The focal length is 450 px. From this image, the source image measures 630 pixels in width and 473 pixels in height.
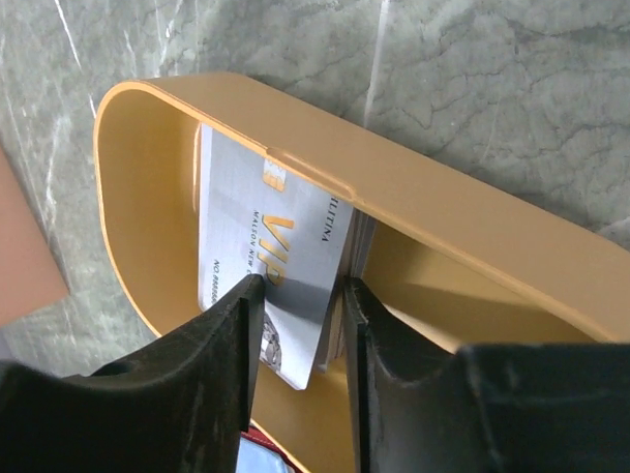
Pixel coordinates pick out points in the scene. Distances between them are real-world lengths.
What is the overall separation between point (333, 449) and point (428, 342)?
8.3 cm

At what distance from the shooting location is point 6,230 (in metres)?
0.354

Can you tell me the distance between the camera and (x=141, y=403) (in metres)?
0.049

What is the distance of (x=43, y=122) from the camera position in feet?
0.946

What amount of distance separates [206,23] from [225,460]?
14.6cm

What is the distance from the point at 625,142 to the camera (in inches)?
3.78

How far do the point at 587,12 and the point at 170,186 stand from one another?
0.154 meters

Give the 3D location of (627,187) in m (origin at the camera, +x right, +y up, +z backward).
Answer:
(0.070, 0.011, -0.099)

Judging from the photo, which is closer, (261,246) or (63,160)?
(261,246)

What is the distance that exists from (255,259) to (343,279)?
31 millimetres

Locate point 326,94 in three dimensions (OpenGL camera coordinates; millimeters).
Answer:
(4, 45, -142)

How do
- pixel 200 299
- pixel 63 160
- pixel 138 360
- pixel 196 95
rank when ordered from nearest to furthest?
pixel 138 360
pixel 196 95
pixel 200 299
pixel 63 160

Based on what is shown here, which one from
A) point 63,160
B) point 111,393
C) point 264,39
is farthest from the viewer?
point 63,160

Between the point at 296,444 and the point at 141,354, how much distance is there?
3.40 inches

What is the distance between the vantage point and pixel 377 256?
145 mm

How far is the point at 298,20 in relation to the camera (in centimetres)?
13.8

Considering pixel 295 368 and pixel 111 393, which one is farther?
pixel 295 368

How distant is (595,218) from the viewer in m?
0.105

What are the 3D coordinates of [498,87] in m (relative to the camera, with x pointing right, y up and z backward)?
(0.045, 0.037, -0.109)

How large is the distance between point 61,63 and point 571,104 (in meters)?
0.254

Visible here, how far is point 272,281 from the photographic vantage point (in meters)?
0.146

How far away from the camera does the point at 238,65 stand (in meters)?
0.161

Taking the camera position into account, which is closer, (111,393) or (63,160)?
(111,393)
